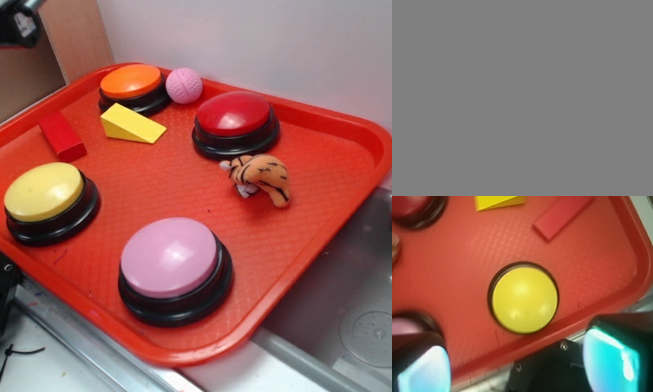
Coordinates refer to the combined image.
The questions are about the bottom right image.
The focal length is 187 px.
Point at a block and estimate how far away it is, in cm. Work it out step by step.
Pixel: (564, 209)
Endpoints: (558, 202), (573, 218)
Apparent size = √((573 − 558)² + (218 − 202)²) = 22 px
Physical size ≈ 2.9 cm
Depth = focal length × physical size ÷ apparent size = 187 × 2.9 ÷ 22 = 24.6 cm
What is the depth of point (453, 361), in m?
0.237
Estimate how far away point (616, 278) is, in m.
0.246
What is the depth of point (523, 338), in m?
0.235
